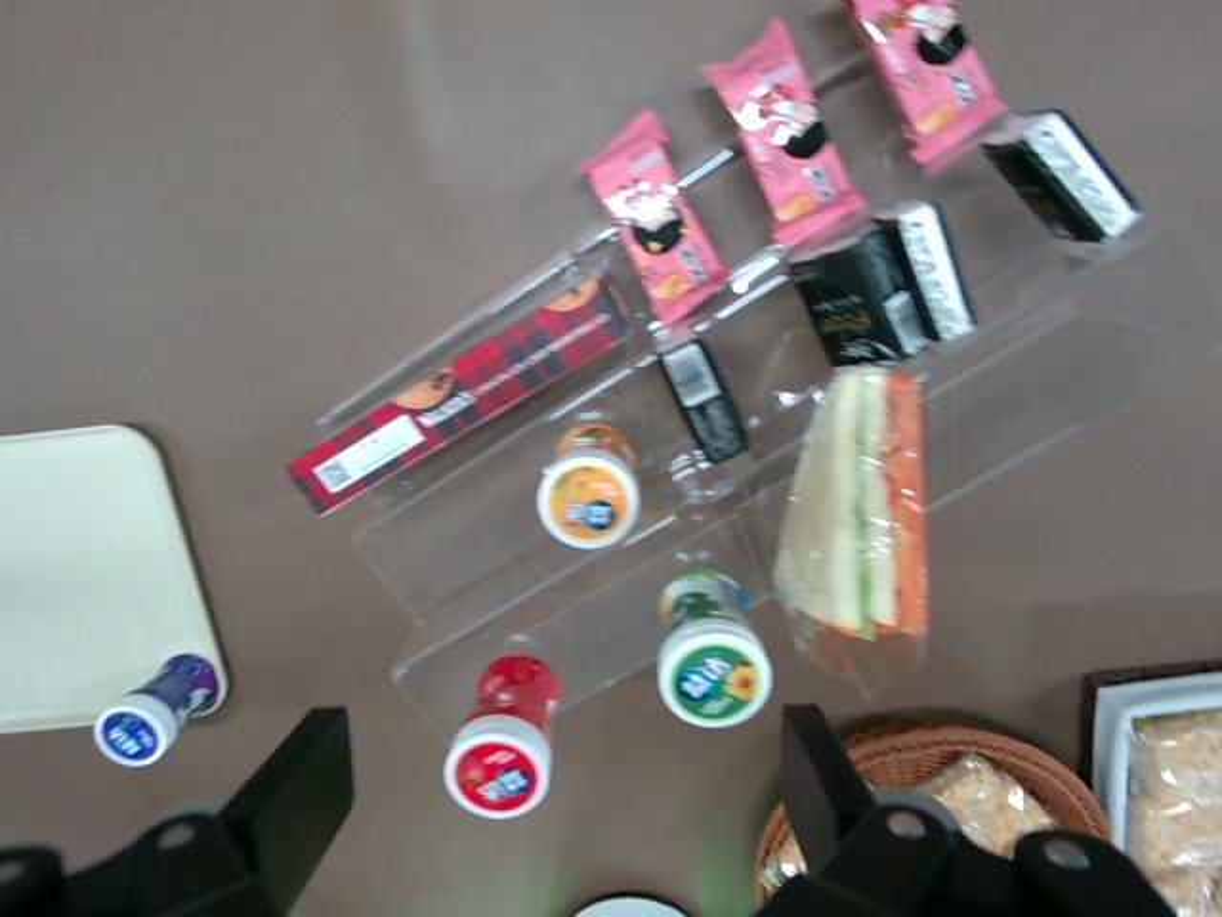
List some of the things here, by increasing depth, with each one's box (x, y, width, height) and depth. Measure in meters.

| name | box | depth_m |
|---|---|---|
| plastic wrapped food | [773, 367, 155, 273] | 0.345 |
| small black box | [983, 111, 157, 132] | 0.383 |
| small black box | [874, 201, 102, 141] | 0.390 |
| small black box | [790, 227, 138, 138] | 0.403 |
| small black box | [659, 338, 89, 126] | 0.419 |
| pink snack packet | [846, 0, 160, 170] | 0.439 |
| pink snack packet | [579, 111, 150, 216] | 0.458 |
| pink snack packet | [703, 17, 164, 231] | 0.458 |
| clear acrylic display stand | [321, 59, 901, 678] | 0.541 |
| plastic wrapped food | [1130, 709, 92, 95] | 0.576 |
| white tray | [1092, 672, 130, 178] | 0.585 |
| packaged sandwich | [1125, 709, 97, 206] | 0.587 |
| plastic wrapped food | [1127, 797, 95, 76] | 0.595 |
| plastic wrapped food | [920, 755, 138, 103] | 0.599 |
| brown wicker basket | [756, 724, 355, 180] | 0.609 |
| white tray | [0, 426, 225, 308] | 0.625 |

